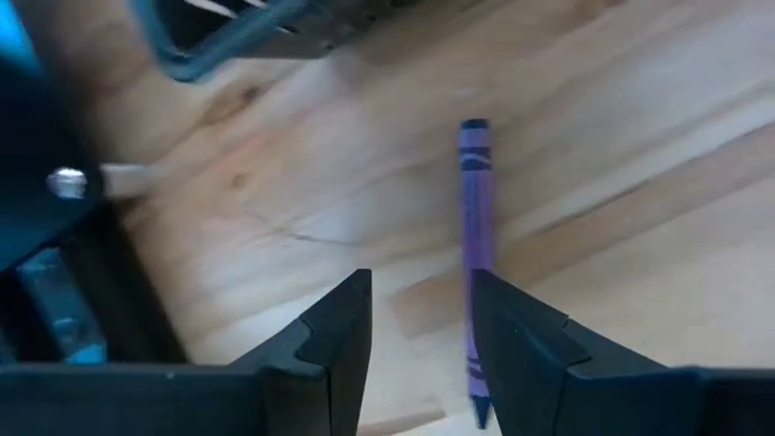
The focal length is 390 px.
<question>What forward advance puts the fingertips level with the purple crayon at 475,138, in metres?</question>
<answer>0.014 metres.</answer>
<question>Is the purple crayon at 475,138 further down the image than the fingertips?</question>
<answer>Nope.</answer>
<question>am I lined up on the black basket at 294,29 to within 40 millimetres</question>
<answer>Nope.</answer>
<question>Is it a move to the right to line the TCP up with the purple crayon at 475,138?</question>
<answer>Yep.</answer>
